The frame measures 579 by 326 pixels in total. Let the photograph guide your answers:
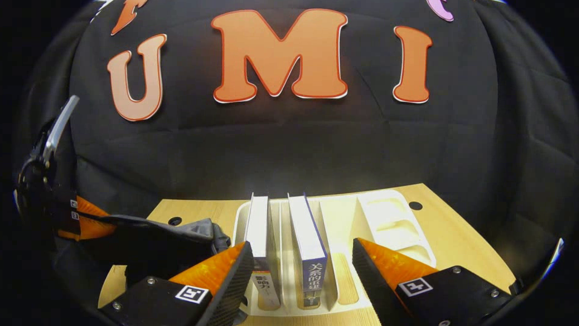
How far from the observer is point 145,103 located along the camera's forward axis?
18.11 inches

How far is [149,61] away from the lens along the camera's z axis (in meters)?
0.384

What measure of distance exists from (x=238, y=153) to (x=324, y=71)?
0.370 meters

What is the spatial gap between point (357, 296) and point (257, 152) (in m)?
0.515

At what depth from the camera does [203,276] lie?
8.8 centimetres

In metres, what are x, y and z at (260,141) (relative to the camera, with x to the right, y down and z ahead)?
(-0.085, -0.072, 0.564)

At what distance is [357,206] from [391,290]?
0.327 meters

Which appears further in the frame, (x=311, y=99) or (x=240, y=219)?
(x=311, y=99)

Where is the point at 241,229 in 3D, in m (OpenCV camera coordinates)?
(-0.099, 0.155, 0.367)

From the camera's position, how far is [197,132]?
0.534 m

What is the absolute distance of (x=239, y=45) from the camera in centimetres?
39.6

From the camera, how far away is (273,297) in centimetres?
26.7

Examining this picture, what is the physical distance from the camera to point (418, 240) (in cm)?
26.1

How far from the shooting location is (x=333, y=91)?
0.481 m

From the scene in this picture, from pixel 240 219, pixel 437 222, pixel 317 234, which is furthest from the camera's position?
pixel 437 222

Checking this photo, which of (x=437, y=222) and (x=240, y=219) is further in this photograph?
(x=437, y=222)

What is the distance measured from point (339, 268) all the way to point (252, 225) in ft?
0.885

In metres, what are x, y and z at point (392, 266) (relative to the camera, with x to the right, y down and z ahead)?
(0.062, 0.071, 0.089)

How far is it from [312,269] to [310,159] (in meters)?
0.438

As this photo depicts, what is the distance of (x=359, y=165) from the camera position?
63.0cm

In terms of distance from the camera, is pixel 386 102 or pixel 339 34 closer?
pixel 339 34

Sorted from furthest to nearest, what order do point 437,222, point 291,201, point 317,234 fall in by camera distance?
point 437,222
point 291,201
point 317,234

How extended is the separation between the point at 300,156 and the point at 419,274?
538mm
